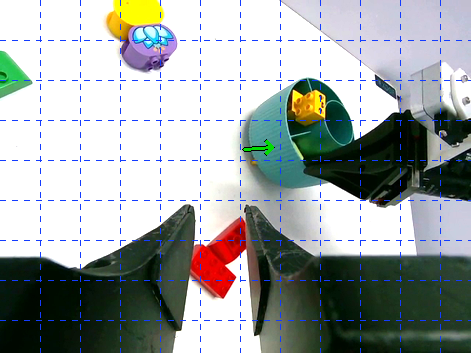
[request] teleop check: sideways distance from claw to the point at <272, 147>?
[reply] 0.060 m to the right or so.
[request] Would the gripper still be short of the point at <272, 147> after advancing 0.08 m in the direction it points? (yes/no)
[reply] yes
